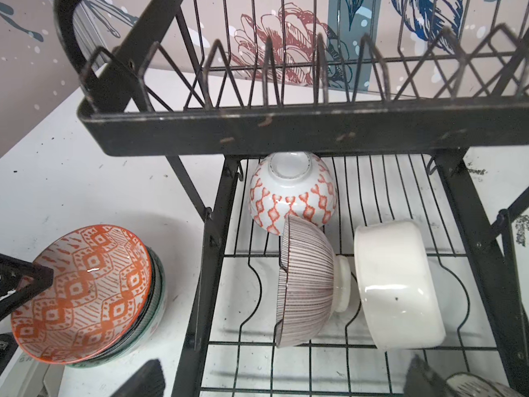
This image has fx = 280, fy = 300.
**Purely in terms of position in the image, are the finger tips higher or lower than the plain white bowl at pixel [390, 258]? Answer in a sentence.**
The finger tips are lower in the image.

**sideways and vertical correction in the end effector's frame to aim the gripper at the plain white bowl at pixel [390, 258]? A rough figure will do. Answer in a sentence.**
You'd move 9 cm right and 4 cm down.

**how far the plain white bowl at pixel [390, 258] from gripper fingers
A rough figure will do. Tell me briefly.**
Estimated at 15 cm.

